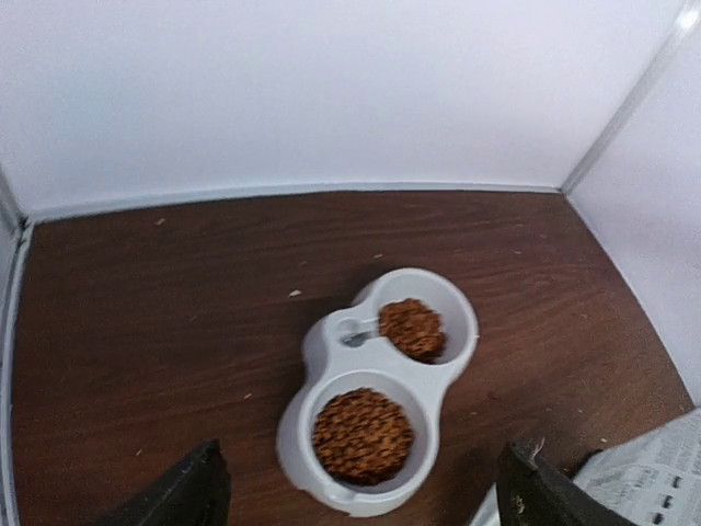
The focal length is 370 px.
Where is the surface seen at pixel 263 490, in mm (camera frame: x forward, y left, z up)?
(304, 92, -207)

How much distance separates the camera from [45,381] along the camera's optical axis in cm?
28.5

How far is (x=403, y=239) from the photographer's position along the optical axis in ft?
1.83

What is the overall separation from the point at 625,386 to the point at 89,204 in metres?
0.92

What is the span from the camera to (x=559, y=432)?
1.406 feet

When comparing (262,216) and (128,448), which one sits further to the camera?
(262,216)

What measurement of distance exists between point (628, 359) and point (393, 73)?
64.3cm

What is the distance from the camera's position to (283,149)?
51.3cm

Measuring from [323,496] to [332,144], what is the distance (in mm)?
468

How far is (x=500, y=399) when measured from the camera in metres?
0.44

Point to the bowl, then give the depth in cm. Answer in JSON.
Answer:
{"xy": [394, 373], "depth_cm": 36.4}

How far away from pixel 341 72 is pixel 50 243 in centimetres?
45.7

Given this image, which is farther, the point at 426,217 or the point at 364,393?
the point at 426,217

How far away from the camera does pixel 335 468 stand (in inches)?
12.86

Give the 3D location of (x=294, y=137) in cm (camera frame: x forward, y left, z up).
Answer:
(50.2, 9.5, 19.7)

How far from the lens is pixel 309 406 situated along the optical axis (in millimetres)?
321

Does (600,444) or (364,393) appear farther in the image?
(600,444)

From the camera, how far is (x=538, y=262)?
24.84 inches
